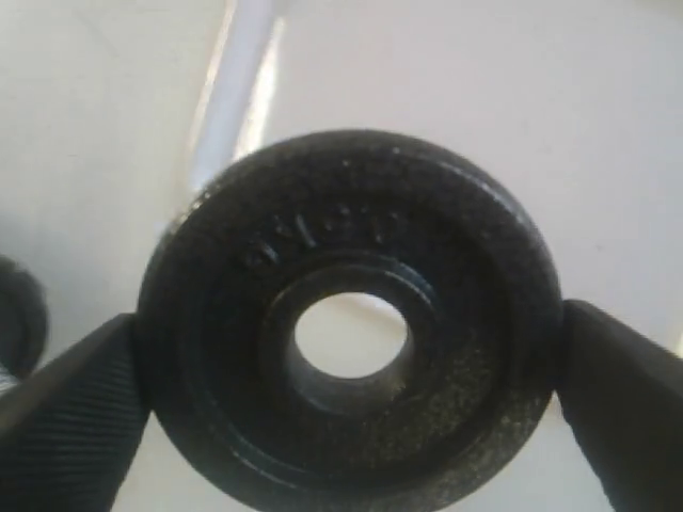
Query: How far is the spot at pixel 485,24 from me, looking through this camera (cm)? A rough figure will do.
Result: 26
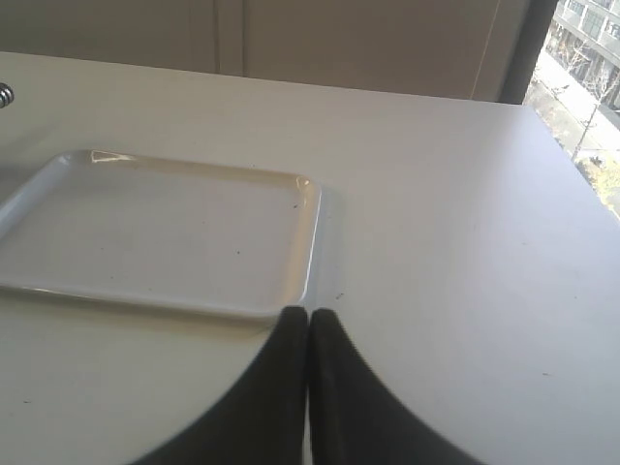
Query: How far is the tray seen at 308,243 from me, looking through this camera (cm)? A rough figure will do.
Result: 41
